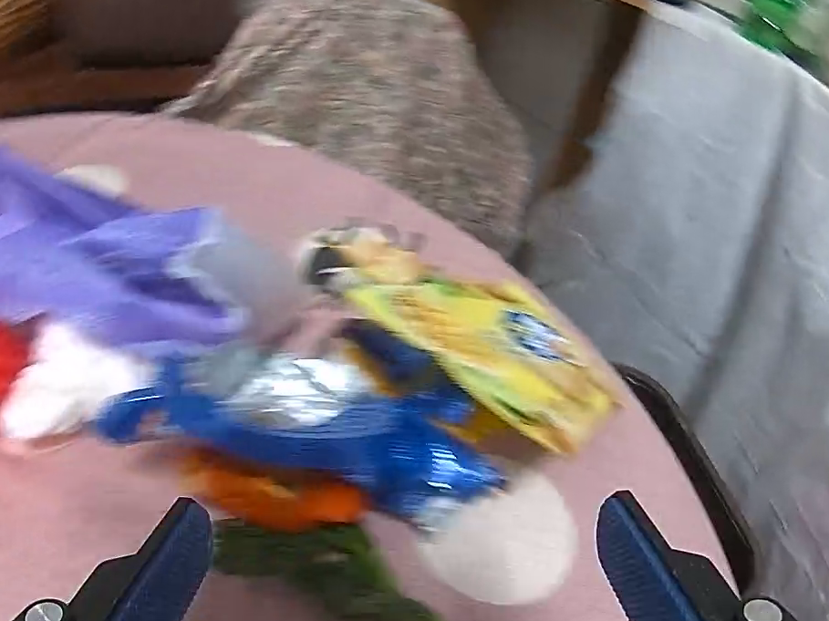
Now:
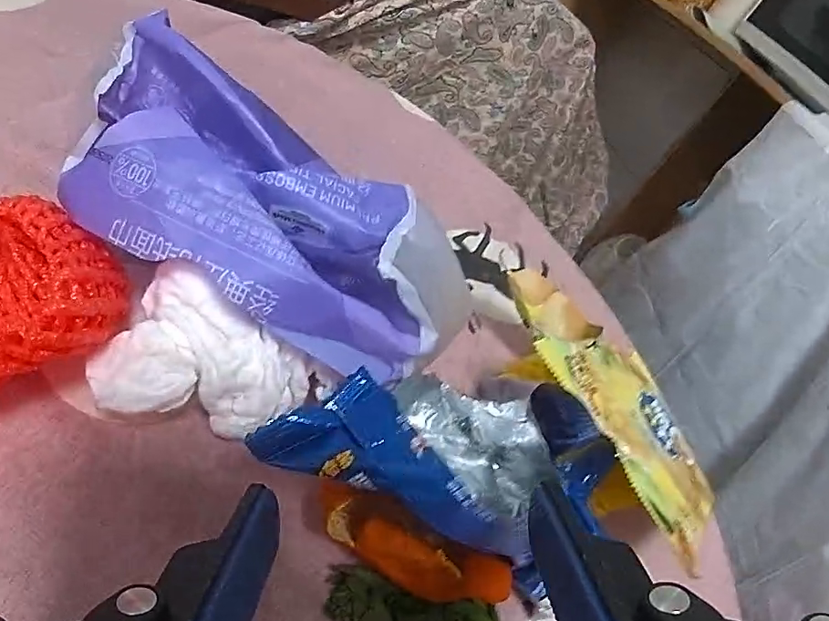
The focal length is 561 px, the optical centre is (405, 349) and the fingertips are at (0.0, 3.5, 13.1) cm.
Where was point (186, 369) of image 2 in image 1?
[67, 393]
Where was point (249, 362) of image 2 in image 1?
[112, 375]
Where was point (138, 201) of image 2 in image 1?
[3, 283]
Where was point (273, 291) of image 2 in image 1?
[108, 316]
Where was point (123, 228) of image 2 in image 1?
out of view
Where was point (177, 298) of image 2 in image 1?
[48, 345]
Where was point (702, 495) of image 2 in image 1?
[598, 388]
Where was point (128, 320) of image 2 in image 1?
[19, 369]
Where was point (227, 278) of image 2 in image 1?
[74, 318]
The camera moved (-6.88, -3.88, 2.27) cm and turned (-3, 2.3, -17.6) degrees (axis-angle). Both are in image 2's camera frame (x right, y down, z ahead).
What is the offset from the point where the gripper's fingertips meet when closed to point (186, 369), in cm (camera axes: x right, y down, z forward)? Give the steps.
In image 1: (67, 393)
Lens distortion: too large to triangulate
Depth ≈ 15.4 cm
Right of the camera ≈ -6.4 cm
Down from the camera ≈ 0.6 cm
From the fingertips = (right, down, depth) − fingertips = (-6.4, 0.6, 15.4) − (0.0, 3.5, 13.1) = (-6.4, -2.9, 2.3) cm
If I closed now, would that point be between the fingertips? no
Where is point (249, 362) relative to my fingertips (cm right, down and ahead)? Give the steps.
In image 1: (112, 375)
Lens distortion: too large to triangulate
Depth ≈ 16.4 cm
Right of the camera = (x − centre x) × depth / focal length = (249 − 405) × 16.4 / 561 = -4.6 cm
Down from the camera = (y − centre y) × depth / focal length = (362 − 349) × 16.4 / 561 = 0.4 cm
From the fingertips = (right, down, depth) − fingertips = (-4.6, 0.4, 16.4) − (0.0, 3.5, 13.1) = (-4.6, -3.1, 3.3) cm
If I closed now, would that point be between the fingertips? no
